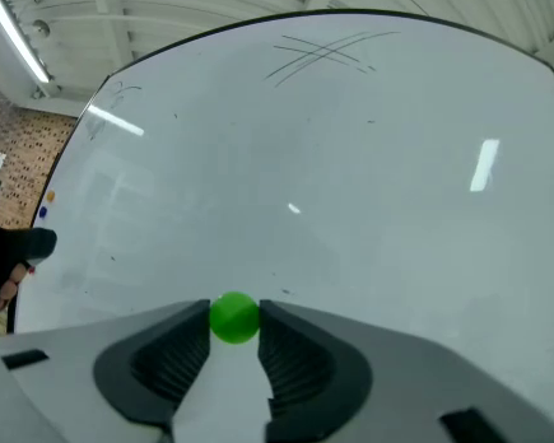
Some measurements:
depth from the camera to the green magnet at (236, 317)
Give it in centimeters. Depth: 10.3 cm.
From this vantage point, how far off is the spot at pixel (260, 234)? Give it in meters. It's about 0.160 m away.
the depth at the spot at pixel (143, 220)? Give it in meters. Close to 0.183 m.
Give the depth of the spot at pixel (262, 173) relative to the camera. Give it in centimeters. It's about 17.4 cm away.
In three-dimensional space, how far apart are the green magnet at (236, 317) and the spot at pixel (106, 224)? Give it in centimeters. ~22.1 cm
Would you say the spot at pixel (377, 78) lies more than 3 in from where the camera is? yes
